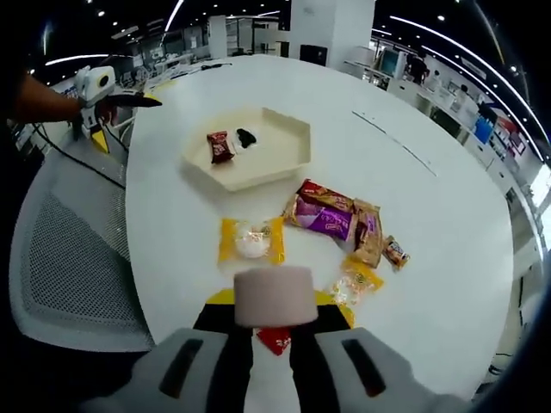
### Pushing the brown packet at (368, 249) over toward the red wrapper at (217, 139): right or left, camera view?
Left

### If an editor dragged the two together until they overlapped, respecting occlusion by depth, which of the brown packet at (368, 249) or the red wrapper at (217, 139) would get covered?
The red wrapper

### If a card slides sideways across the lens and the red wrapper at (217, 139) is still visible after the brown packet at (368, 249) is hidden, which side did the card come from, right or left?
Right

